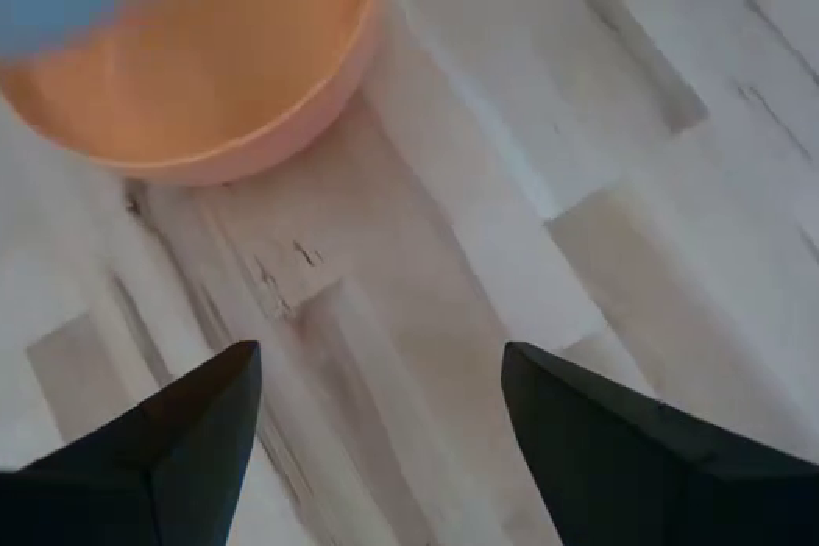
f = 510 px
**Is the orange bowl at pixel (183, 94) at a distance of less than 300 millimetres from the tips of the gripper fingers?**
Yes.

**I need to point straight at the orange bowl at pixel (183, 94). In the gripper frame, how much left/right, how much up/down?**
Left by 91 millimetres, then up by 55 millimetres.

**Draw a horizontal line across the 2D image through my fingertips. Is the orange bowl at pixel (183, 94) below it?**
No.

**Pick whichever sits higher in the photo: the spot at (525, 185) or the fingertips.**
The spot at (525, 185).

